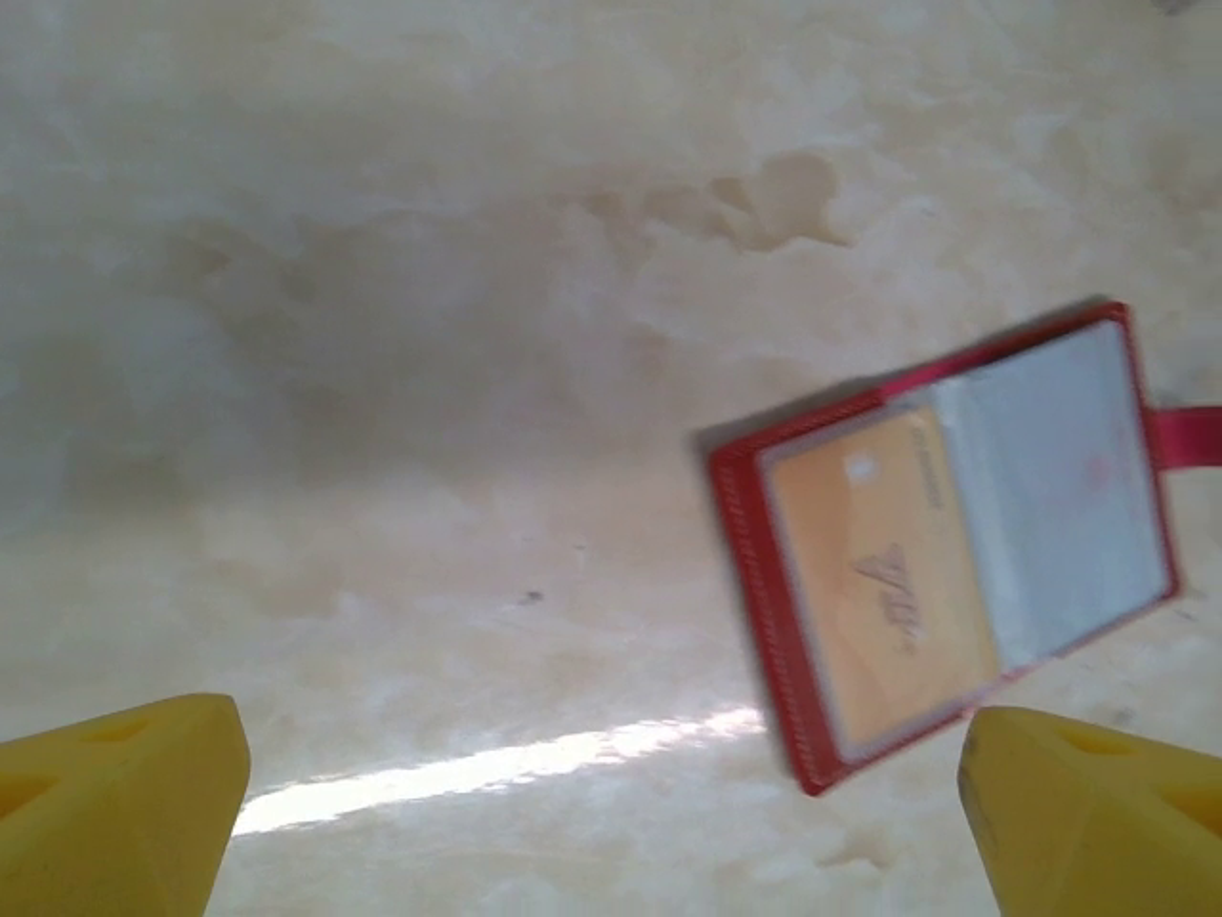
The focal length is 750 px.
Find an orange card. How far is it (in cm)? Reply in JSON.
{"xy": [879, 581], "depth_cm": 21.2}
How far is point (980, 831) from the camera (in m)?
0.090
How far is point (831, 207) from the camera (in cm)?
21.4
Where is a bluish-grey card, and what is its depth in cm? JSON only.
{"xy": [1070, 478], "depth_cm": 23.3}
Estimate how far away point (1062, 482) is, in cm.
23.3
